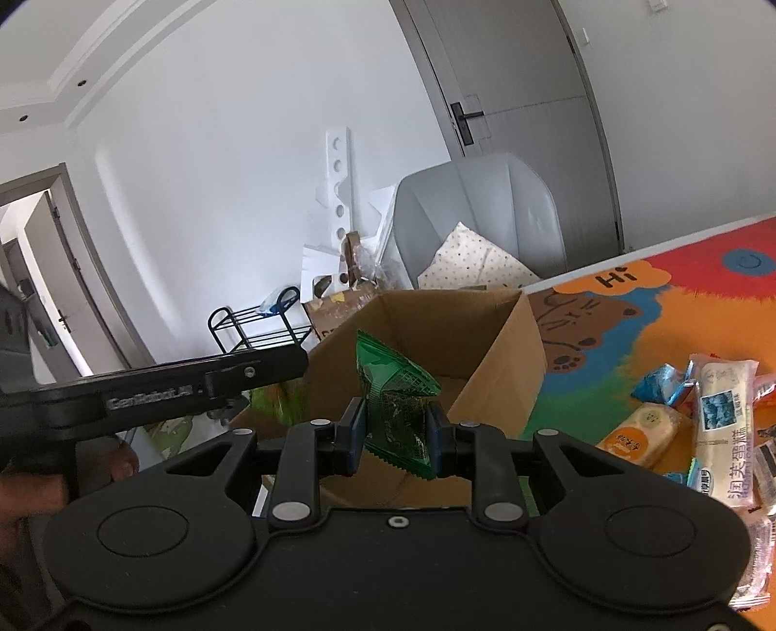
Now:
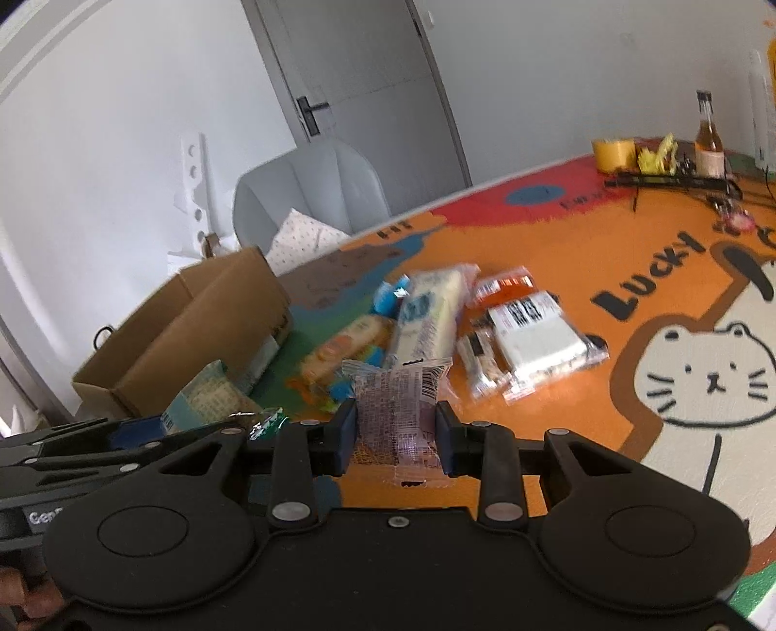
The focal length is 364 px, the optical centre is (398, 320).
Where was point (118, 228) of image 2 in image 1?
[250, 213]
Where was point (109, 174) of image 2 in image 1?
[244, 158]
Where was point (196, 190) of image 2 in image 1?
[340, 185]
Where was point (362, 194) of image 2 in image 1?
[535, 218]
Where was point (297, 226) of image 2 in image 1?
[463, 242]
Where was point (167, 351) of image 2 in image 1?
hidden
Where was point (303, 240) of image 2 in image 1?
[469, 258]
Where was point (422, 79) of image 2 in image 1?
[577, 99]
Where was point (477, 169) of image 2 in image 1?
[629, 201]
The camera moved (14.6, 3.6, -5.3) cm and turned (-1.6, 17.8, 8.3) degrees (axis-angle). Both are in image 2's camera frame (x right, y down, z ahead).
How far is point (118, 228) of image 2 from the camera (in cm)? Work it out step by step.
Same point in image 1: (250, 213)
Lens distortion: too large to triangulate
Depth ~ 157.4 cm
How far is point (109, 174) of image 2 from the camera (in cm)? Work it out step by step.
Same point in image 1: (244, 158)
Lens distortion: too large to triangulate
Depth ~ 142.1 cm
